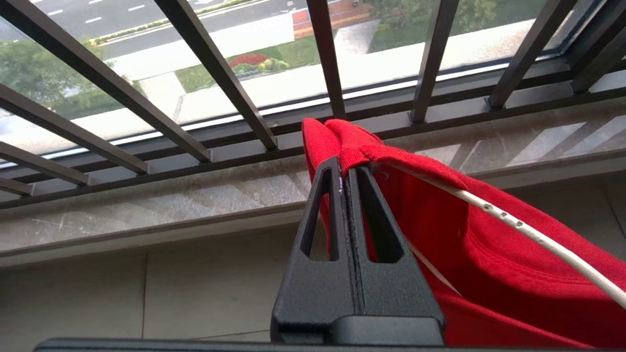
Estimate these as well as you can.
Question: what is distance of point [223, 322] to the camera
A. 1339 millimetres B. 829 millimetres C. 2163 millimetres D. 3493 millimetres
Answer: B.

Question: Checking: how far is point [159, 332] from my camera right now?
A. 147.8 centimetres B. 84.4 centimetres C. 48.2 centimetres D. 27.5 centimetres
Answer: B.

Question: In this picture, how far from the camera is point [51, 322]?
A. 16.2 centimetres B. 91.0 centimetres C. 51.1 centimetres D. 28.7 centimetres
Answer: B.

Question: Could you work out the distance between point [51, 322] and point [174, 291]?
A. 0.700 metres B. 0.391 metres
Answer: B.

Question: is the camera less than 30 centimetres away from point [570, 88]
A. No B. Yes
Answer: A.

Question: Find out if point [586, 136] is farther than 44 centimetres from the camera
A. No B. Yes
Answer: B.

